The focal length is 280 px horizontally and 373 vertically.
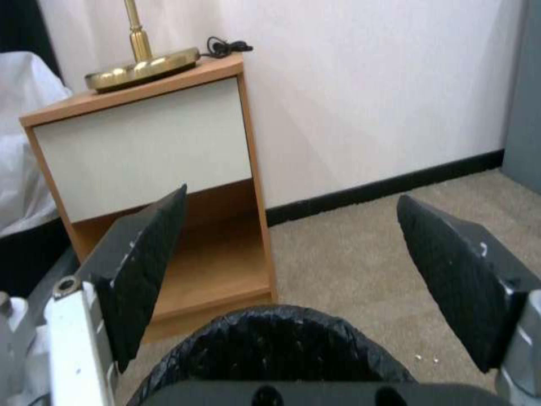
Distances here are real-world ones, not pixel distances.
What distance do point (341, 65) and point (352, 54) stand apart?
0.124 feet

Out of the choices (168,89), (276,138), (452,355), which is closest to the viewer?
(168,89)

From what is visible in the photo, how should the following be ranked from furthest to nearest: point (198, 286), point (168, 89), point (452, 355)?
point (198, 286) > point (452, 355) > point (168, 89)

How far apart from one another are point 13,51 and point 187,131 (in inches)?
20.31

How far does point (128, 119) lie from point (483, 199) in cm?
98.6

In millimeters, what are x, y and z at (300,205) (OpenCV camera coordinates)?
(102, 7, 932)

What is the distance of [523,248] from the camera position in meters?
0.675

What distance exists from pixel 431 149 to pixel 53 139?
1.019 metres

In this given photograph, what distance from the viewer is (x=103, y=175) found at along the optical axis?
493 mm

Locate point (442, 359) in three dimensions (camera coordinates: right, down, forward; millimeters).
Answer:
(328, 224, 517)

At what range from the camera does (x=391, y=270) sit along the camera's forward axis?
707 millimetres

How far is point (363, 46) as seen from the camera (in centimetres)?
77.8

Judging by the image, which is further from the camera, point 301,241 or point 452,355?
point 301,241

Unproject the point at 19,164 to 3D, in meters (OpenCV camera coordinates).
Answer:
(-0.462, -0.052, 0.500)

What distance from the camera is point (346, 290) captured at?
68.7 centimetres

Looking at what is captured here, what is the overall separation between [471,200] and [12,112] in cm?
118.8

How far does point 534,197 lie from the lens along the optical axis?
0.804 metres

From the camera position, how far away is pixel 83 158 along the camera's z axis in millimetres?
476

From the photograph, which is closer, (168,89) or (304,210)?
(168,89)

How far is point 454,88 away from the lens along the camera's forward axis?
849mm

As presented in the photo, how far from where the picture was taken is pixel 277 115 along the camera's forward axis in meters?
0.820

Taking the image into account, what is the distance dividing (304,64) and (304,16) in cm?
9.1

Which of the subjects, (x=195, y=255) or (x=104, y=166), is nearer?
(x=104, y=166)
